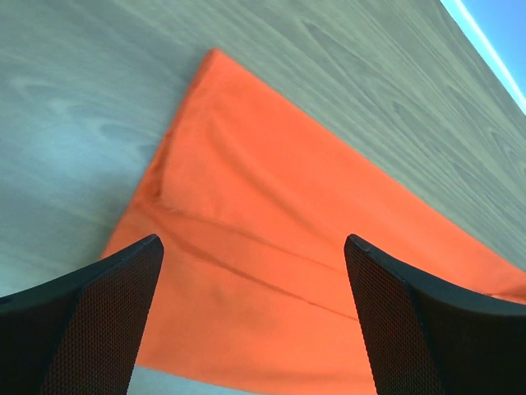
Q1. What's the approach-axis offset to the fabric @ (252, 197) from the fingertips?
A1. 3.4 in.

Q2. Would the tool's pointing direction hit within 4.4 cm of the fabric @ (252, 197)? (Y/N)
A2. N.

